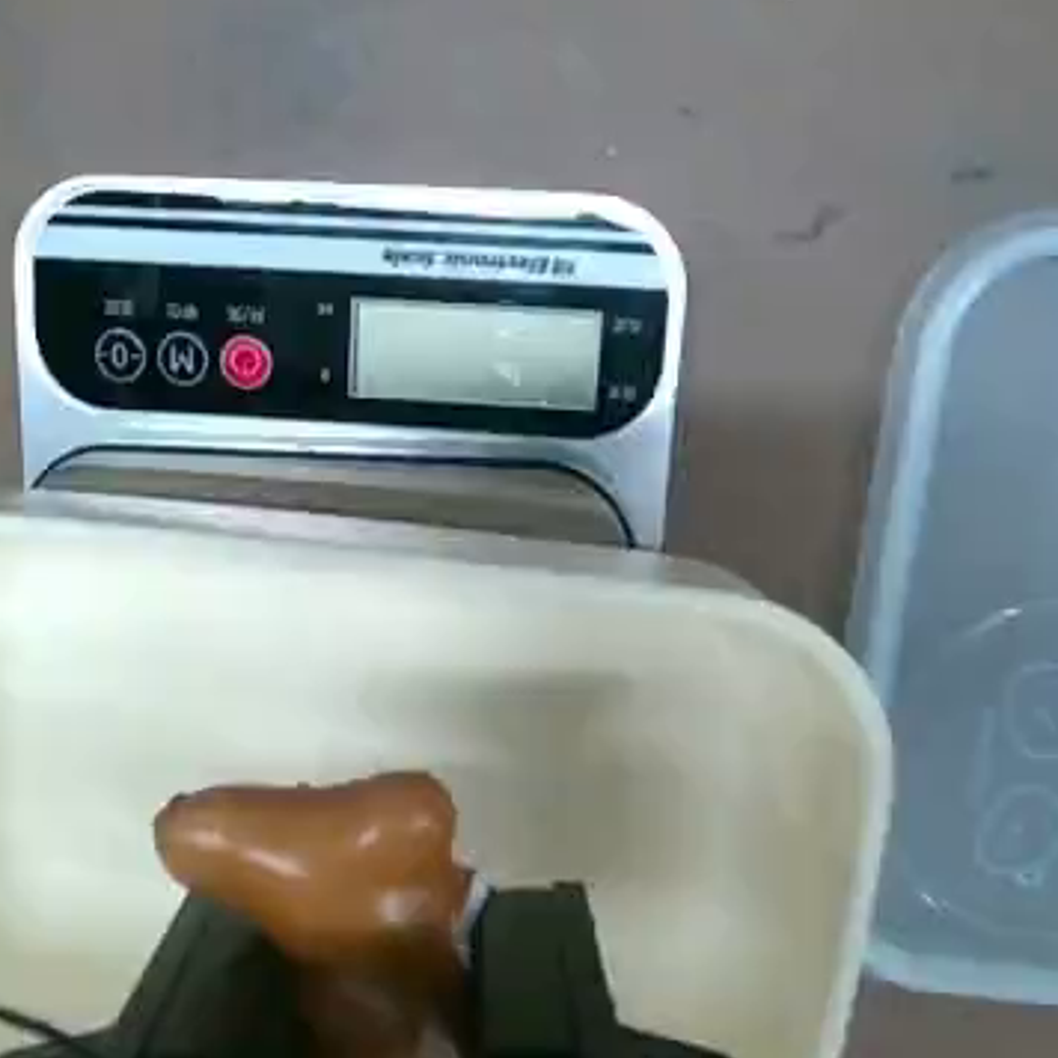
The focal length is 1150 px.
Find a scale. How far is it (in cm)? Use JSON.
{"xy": [316, 349], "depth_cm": 25.2}
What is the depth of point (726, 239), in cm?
25.7
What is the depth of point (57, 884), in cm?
26.0
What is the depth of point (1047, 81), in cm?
24.4
